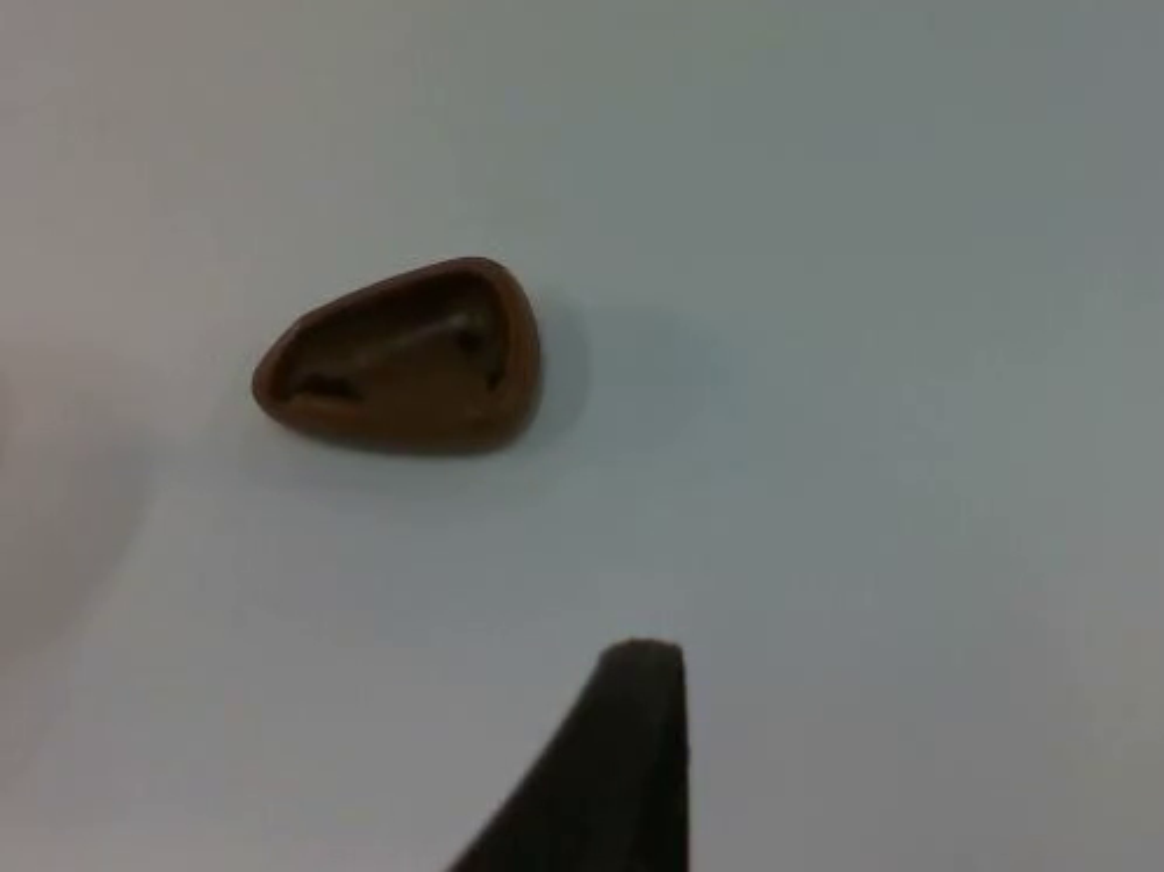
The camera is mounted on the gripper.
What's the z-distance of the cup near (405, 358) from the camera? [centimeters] 50.0 cm
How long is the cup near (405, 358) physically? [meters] 0.094 m
